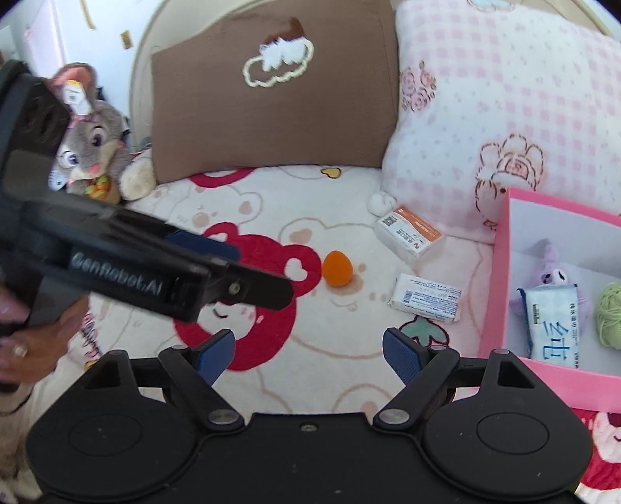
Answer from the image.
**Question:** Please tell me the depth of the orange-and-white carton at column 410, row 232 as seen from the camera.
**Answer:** Roughly 0.355 metres.

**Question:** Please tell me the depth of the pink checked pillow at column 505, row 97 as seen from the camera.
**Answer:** Roughly 0.259 metres.

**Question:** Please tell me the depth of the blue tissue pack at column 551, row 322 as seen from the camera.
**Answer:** Roughly 0.221 metres.

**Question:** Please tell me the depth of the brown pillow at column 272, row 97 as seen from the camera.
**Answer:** Roughly 0.436 metres.

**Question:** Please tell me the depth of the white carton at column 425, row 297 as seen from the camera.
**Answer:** Roughly 0.311 metres.

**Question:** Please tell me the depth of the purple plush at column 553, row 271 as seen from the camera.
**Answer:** Roughly 0.252 metres.

